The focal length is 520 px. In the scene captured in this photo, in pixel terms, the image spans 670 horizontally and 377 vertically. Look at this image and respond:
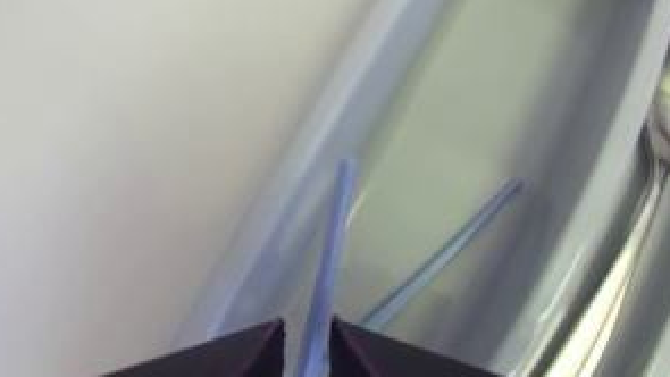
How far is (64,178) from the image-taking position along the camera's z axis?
0.212 m

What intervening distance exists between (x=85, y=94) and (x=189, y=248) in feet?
0.302

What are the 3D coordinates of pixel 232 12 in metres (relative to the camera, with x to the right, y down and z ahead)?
(-0.046, -0.080, 0.221)

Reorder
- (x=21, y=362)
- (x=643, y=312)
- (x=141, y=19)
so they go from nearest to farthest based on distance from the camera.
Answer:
1. (x=643, y=312)
2. (x=21, y=362)
3. (x=141, y=19)

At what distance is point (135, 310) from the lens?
197mm

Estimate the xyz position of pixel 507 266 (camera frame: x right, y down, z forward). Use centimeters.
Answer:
(6.2, 2.8, 17.7)

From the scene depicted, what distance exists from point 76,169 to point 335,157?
0.125 metres

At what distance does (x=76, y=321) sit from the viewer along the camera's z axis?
0.198m

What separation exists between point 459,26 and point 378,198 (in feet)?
0.270

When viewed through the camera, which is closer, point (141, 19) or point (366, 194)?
point (366, 194)

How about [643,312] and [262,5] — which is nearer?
[643,312]

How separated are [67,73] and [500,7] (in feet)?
0.670

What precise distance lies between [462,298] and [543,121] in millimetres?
79

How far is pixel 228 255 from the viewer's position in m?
0.150

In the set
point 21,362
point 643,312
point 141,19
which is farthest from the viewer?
point 141,19

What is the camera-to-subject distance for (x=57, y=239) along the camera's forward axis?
20.6 cm

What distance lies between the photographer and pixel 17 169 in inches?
8.46

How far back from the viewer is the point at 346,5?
0.217 m

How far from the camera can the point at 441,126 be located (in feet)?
0.655

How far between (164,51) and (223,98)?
4.0cm

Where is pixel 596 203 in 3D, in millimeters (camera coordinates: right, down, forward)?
(77, 4, 140)

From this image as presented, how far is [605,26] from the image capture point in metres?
0.198
